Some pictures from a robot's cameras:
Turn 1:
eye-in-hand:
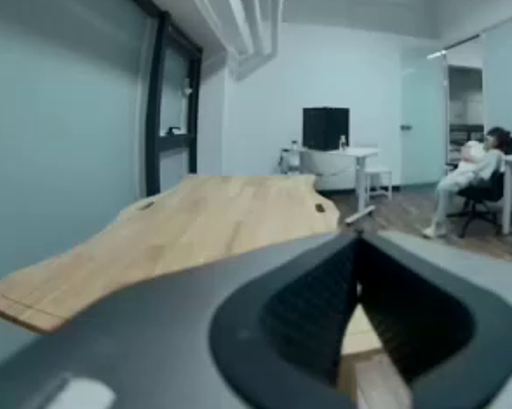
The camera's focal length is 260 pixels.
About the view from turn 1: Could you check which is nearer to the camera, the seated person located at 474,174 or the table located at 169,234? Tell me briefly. The table, by the look of it.
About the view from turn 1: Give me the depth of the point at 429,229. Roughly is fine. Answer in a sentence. The point at 429,229 sits about 234 cm away.
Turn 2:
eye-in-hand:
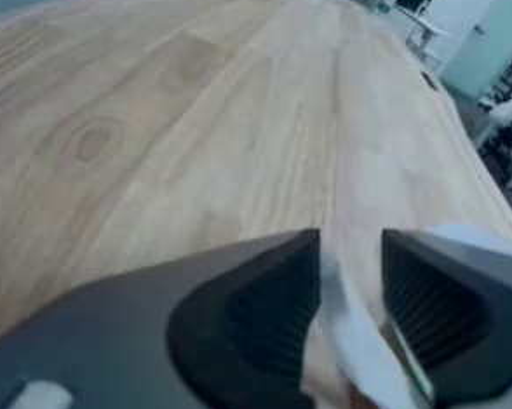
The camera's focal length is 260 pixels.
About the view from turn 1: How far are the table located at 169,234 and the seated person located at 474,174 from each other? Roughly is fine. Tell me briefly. Best guess: 228 cm.
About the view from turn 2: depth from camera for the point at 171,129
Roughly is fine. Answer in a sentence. The camera is 23 cm from the point at 171,129.
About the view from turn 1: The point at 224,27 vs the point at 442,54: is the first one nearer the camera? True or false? True
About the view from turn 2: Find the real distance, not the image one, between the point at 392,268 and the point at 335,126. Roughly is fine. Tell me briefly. Looks like 23 cm.
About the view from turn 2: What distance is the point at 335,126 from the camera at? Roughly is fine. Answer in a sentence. It's 29 cm away.
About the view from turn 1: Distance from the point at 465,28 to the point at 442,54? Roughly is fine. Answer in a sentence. It's about 74 cm.
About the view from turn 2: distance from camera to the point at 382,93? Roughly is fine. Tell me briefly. Close to 39 cm.
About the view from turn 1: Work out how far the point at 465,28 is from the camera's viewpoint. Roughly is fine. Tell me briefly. Close to 243 cm.
